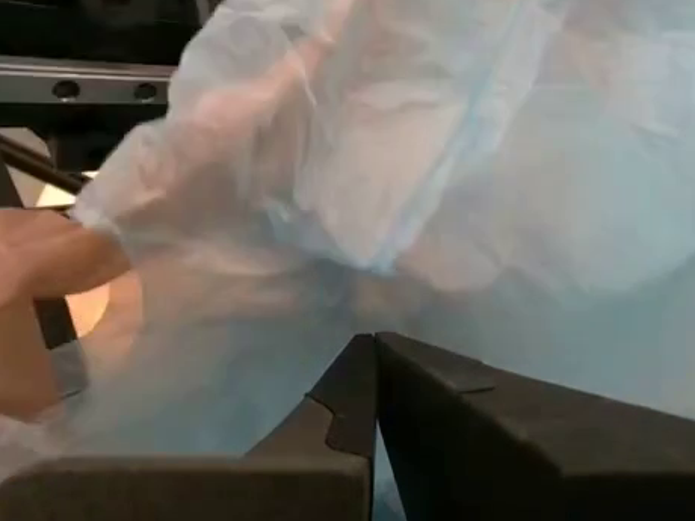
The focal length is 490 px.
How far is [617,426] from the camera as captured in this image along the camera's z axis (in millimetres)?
49

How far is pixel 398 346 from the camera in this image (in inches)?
3.52

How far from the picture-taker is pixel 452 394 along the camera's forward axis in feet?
0.205

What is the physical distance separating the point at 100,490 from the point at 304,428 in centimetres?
3.3

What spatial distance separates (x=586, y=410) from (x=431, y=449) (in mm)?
18

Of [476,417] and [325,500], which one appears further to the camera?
[476,417]

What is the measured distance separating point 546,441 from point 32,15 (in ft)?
0.460

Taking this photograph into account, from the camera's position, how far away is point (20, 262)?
0.270 feet

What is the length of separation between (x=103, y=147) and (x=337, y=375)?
0.378 ft

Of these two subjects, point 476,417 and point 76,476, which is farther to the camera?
point 476,417

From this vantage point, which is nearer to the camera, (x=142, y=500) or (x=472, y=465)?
(x=142, y=500)

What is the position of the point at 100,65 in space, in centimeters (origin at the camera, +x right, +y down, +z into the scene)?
(-6.7, -5.3, 12.9)

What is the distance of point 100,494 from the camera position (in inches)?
1.35

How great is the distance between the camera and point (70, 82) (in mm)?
125

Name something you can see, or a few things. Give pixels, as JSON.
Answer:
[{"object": "sky-blue bag", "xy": [520, 174]}]

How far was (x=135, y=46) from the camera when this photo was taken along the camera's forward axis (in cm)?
13.2

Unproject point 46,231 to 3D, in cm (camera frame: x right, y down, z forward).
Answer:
(-5.5, -0.5, 8.7)

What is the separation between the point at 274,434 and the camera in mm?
64
